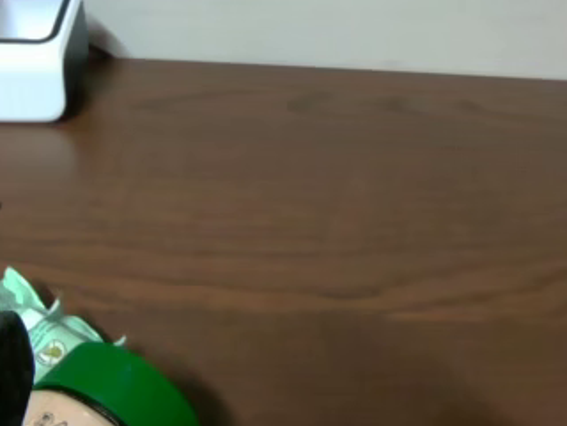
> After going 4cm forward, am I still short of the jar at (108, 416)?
Yes.
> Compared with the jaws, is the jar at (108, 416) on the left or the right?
left
